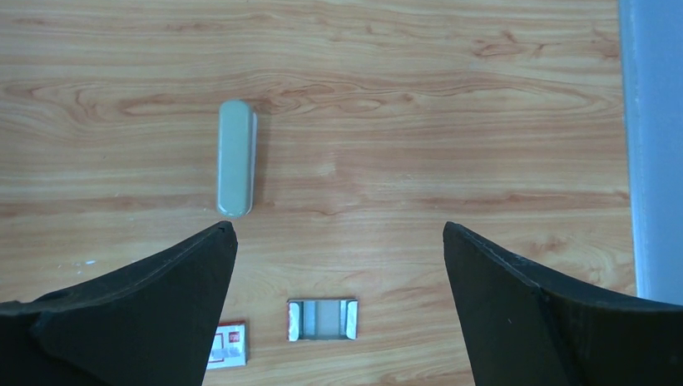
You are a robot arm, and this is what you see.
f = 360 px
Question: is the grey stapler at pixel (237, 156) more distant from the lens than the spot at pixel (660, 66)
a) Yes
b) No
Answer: b

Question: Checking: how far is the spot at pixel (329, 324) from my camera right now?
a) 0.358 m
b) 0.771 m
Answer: a

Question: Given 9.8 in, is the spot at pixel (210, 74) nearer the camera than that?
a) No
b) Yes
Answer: a

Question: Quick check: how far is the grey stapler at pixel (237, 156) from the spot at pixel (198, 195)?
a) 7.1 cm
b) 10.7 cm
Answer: a

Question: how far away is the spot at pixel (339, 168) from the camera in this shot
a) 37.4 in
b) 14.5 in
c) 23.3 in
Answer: b

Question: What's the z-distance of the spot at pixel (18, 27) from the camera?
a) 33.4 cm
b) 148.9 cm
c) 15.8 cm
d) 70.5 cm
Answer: a

